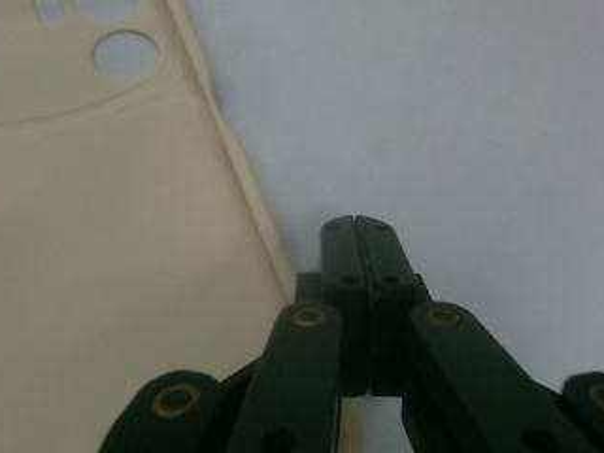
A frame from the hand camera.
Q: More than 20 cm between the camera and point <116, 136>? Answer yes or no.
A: No
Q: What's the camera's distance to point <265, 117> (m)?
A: Depth: 0.123 m.
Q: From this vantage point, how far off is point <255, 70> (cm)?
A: Depth: 12.7 cm.
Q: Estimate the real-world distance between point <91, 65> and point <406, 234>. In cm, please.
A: approx 10.3 cm
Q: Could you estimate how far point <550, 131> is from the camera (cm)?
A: 14.1 cm from the camera.
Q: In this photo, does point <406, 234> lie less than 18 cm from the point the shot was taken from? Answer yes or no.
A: Yes
